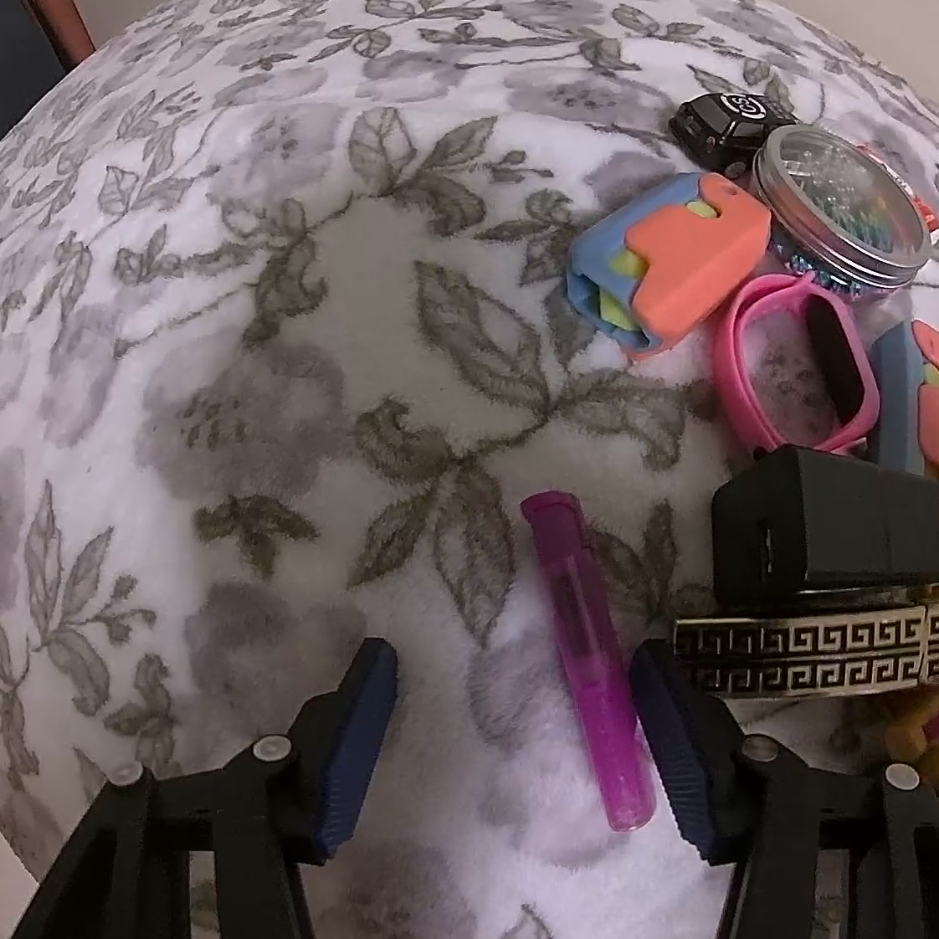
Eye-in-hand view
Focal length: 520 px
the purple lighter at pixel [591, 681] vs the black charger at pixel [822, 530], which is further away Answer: The purple lighter.
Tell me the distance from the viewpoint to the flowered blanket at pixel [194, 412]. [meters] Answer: 0.133 meters.
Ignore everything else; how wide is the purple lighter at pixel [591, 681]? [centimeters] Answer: 1.4 centimeters.
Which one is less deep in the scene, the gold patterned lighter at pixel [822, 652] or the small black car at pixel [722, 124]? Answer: The gold patterned lighter.
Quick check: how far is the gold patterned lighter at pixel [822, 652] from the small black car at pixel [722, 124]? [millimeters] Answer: 176 millimeters.
